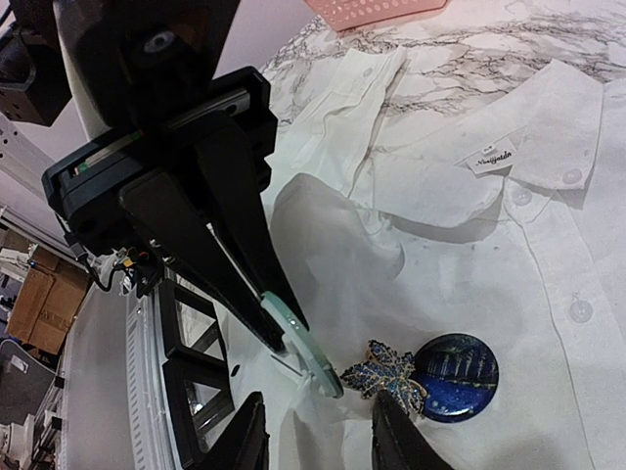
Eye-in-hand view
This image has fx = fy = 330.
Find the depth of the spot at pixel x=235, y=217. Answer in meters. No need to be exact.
Maybe 0.11 meters.
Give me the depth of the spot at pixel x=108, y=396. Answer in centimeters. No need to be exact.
Close to 40 centimeters.
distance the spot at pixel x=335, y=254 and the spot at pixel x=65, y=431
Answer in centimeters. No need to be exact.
It's about 74 centimeters.
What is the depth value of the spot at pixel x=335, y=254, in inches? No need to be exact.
Roughly 6 inches.
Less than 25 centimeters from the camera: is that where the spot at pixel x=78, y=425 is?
no
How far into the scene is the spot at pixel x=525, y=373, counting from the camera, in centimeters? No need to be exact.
About 12 centimeters.
